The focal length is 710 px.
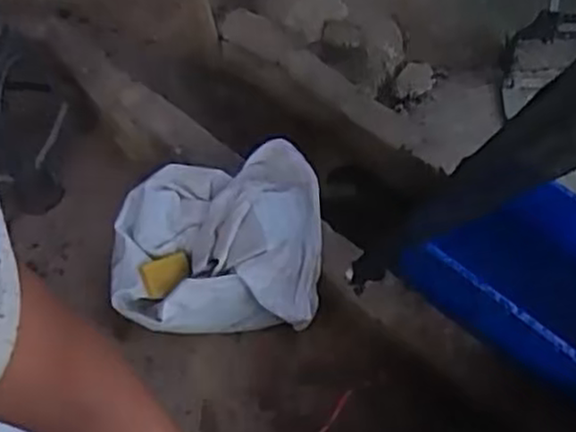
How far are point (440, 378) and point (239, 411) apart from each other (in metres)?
0.472

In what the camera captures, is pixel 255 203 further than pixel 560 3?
No

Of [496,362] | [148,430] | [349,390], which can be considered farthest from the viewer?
[349,390]

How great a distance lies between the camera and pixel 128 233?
1654 mm

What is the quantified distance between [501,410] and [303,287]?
0.486 metres

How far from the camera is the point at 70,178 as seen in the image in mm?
1948

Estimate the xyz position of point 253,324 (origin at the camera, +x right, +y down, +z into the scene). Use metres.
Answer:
(-0.079, 0.250, 1.678)

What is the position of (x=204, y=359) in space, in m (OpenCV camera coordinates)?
(-0.197, 0.337, 1.727)

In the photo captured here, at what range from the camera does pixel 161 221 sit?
5.383 ft

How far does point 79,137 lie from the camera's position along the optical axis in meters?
1.969

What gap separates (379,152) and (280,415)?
716mm

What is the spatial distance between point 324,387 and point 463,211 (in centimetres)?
56.4

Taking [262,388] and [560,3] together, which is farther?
[560,3]

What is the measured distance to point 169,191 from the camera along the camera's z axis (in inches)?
64.57

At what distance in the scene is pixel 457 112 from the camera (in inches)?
79.06

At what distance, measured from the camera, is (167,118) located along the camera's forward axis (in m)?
1.939

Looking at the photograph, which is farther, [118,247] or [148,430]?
[118,247]

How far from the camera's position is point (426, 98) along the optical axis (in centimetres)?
208.7

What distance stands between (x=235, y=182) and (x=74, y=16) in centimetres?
109.0

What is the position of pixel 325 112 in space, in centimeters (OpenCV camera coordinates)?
(10.4, -28.7, 194.3)

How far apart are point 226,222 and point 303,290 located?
0.746 ft

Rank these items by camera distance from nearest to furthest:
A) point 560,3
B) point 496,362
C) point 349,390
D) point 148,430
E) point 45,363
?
point 45,363 → point 148,430 → point 496,362 → point 349,390 → point 560,3

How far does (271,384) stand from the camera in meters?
1.687
